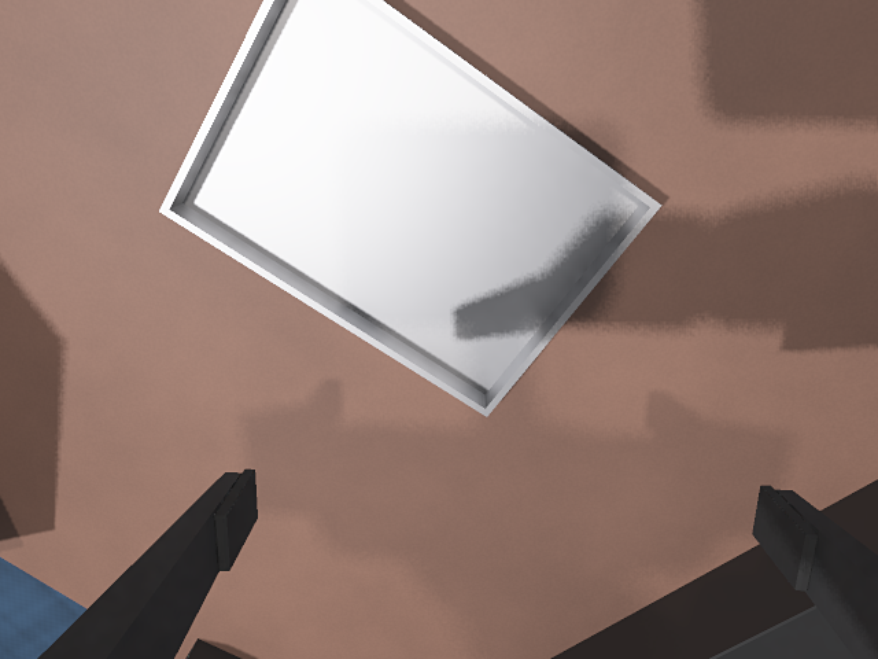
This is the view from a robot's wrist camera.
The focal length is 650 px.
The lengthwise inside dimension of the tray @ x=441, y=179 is 4 inches.
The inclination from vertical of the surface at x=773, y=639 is 89 degrees.
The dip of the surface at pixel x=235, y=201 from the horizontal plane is 0 degrees.
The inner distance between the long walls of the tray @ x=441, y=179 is 3 inches.
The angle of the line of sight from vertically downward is 23 degrees.
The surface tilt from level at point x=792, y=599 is 90 degrees.
